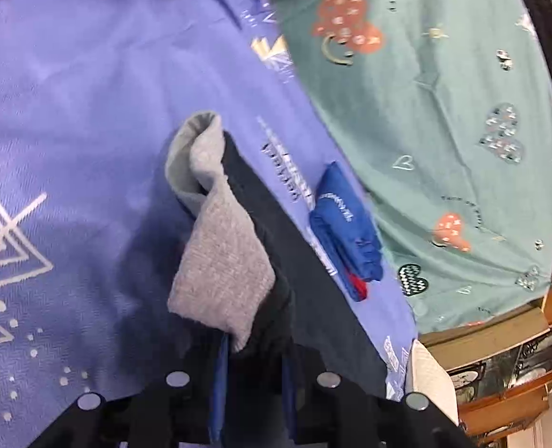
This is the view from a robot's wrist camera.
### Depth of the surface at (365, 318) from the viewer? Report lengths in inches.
I'd estimate 23.3in.

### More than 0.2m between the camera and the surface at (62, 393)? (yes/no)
no

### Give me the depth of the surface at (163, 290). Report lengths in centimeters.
Maybe 21.6cm.

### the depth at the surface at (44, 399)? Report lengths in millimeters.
Depth: 103mm.

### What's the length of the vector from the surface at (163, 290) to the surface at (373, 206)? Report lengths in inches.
About 24.3in, straight-line.

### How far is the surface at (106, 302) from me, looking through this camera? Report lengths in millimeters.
169mm, roughly.

